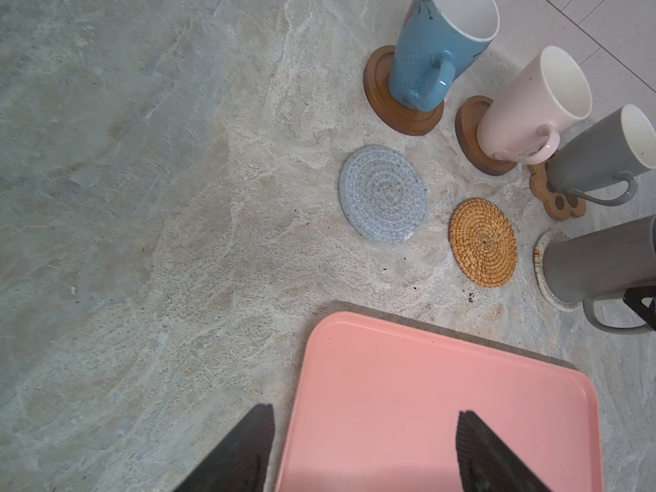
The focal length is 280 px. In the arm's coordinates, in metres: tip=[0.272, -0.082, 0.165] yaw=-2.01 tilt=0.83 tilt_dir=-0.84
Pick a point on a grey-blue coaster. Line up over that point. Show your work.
Grey-blue coaster: at (382, 191)
Spot straight below the gripper: (285, 375)
Offset right in the picture ≈ 0.087 m
Offset up in the picture ≈ 0.171 m
Picture right, in the arm's axes = (cos(yaw), sin(yaw)) = (cos(-2.01), sin(-2.01)) = (-0.425, -0.905)
Picture up, in the arm's axes = (-sin(yaw), cos(yaw)) = (0.905, -0.425)
Move = offset right · picture right + offset up · picture up = 0.087 · (-0.425, -0.905) + 0.171 · (0.905, -0.425) = (0.118, -0.151) m
New position = tip + move = (0.272, -0.082) + (0.118, -0.151) = (0.390, -0.233) m
Distance to move = √(0.118² + (-0.151)²) = 0.192 m
Already lined up (within 0.02 m)? 0.192 ≥ 0.02, so no
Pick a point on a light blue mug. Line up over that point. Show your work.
Light blue mug: at (432, 61)
Spot straight below the gripper: (285, 375)
Offset right in the picture ≈ 0.103 m
Offset up in the picture ≈ 0.264 m
Picture right, in the arm's axes = (cos(yaw), sin(yaw)) = (cos(-2.01), sin(-2.01)) = (-0.425, -0.905)
Picture up, in the arm's axes = (-sin(yaw), cos(yaw)) = (0.905, -0.425)
Move = offset right · picture right + offset up · picture up = 0.103 · (-0.425, -0.905) + 0.264 · (0.905, -0.425) = (0.195, -0.205) m
New position = tip + move = (0.272, -0.082) + (0.195, -0.205) = (0.467, -0.287) m
Distance to move = √(0.195² + (-0.205)²) = 0.283 m
Already lined up (within 0.02 m)? 0.283 ≥ 0.02, so no
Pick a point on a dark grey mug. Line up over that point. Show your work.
Dark grey mug: at (613, 151)
Spot straight below the gripper: (285, 375)
Offset right in the picture ≈ 0.358 m
Offset up in the picture ≈ 0.232 m
Picture right, in the arm's axes = (cos(yaw), sin(yaw)) = (cos(-2.01), sin(-2.01)) = (-0.425, -0.905)
Picture up, in the arm's axes = (-sin(yaw), cos(yaw)) = (0.905, -0.425)
Move = offset right · picture right + offset up · picture up = 0.358 · (-0.425, -0.905) + 0.232 · (0.905, -0.425) = (0.058, -0.423) m
New position = tip + move = (0.272, -0.082) + (0.058, -0.423) = (0.330, -0.505) m
Distance to move = √(0.058² + (-0.423)²) = 0.427 m
Already lined up (within 0.02 m)? 0.427 ≥ 0.02, so no
